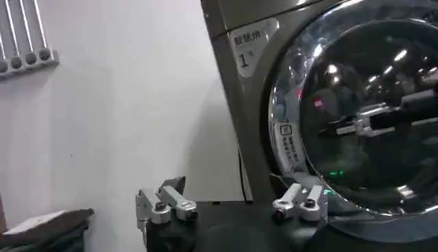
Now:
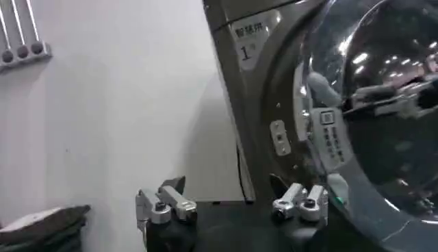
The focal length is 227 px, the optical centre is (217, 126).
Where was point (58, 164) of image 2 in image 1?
[63, 167]
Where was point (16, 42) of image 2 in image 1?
[25, 49]
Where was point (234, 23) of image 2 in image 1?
[232, 31]
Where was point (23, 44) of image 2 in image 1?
[31, 51]
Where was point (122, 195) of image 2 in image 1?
[125, 199]
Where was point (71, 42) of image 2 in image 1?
[77, 48]
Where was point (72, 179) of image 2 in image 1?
[76, 182]
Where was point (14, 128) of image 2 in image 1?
[21, 132]
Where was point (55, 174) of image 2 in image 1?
[59, 178]
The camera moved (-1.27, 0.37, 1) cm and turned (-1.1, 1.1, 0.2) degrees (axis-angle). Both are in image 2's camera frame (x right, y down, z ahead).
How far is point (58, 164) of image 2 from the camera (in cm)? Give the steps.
In image 1: (63, 167)
Lens distortion: small
With the camera's turn undone = (63, 167) rotated by (1.1, -1.1, -0.2) degrees = (57, 164)
Parallax in x = 57 − 58 = -1 px, too small to triangulate
Estimated depth ≈ 120.1 cm
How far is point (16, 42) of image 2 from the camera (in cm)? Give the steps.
In image 1: (25, 49)
Lens distortion: small
With the camera's turn undone = (25, 49) rotated by (1.1, -1.1, -0.2) degrees = (16, 43)
Parallax in y = 43 − 42 = 1 px, too small to triangulate
Estimated depth ≈ 128.5 cm
